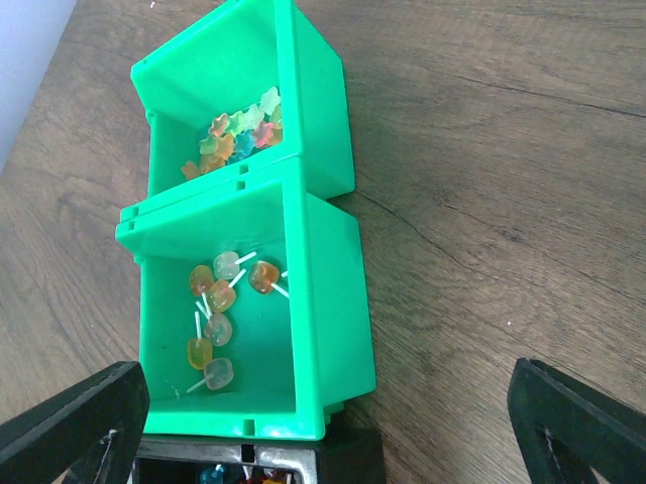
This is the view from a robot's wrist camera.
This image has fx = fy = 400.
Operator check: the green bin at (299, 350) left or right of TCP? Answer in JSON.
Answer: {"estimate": "left"}
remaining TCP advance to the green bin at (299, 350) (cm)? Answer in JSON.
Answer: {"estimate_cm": 5.5}
